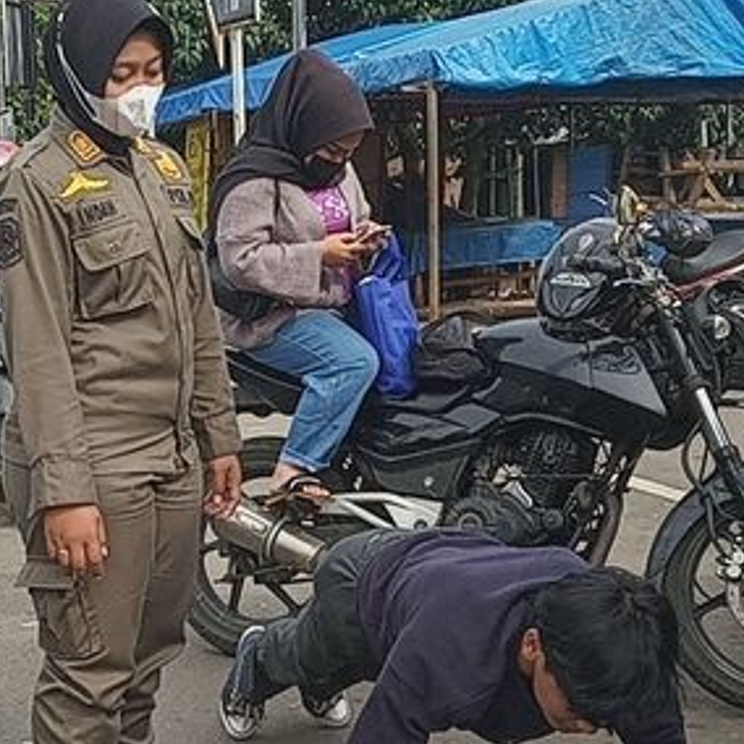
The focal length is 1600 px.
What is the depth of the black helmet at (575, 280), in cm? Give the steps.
Edges: (616, 222), (549, 325)
Physical span ≈ 36.7 cm
Apparent span = √((616 - 549)² + (325 - 222)²) = 123 px
Distance from the camera = focal length × physical span / apparent span = 1600 × 36.7 / 123 = 477.4 cm
